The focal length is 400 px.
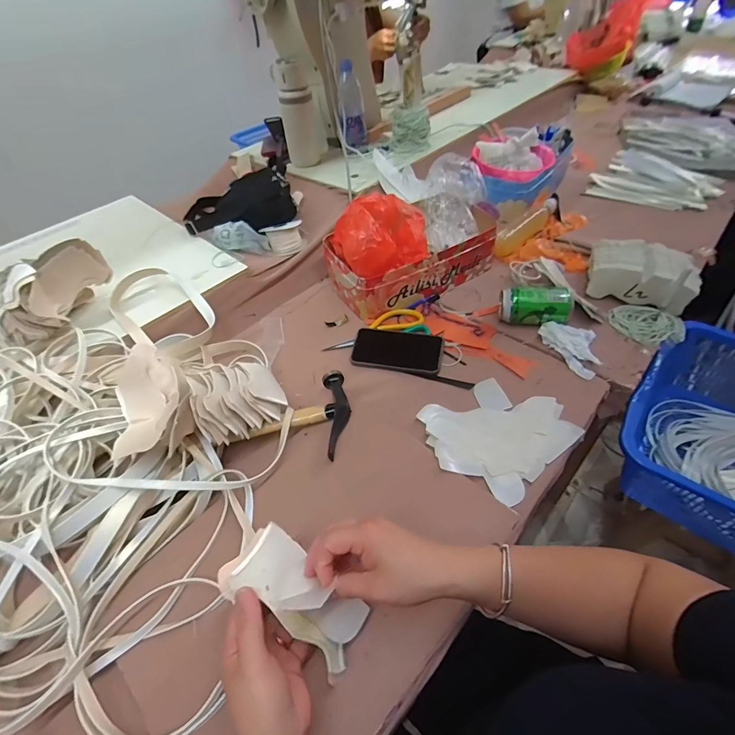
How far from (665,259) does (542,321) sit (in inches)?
8.97

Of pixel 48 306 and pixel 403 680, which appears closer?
pixel 403 680

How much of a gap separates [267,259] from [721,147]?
1093 millimetres

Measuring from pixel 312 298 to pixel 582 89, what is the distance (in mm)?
1354

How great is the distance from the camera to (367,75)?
1.065 meters

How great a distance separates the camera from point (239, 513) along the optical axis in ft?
1.601

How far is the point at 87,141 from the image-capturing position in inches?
60.53

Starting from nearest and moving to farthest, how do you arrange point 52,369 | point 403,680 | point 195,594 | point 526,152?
point 403,680 < point 195,594 < point 52,369 < point 526,152

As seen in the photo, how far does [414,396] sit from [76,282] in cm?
57.9

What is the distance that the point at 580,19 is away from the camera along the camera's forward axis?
1.558 metres

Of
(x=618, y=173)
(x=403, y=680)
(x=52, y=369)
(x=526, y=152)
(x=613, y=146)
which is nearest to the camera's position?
(x=403, y=680)

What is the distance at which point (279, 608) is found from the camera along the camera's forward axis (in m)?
0.340

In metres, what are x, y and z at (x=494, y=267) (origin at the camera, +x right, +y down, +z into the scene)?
(0.263, -0.206, 0.818)

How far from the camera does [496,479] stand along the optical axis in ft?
1.701

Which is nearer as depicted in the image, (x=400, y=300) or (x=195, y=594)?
(x=195, y=594)

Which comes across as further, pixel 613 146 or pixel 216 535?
pixel 613 146

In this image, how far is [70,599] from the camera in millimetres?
404

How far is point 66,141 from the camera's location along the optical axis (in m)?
1.516

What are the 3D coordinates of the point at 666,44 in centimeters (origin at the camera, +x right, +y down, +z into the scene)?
(134.1, -145.1, 177.6)

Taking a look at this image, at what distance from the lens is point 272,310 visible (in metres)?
0.810

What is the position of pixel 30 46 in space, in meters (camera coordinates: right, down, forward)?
(-1.131, -1.076, 1.328)

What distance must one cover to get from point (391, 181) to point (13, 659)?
1.001 metres

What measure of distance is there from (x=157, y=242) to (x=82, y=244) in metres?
0.227
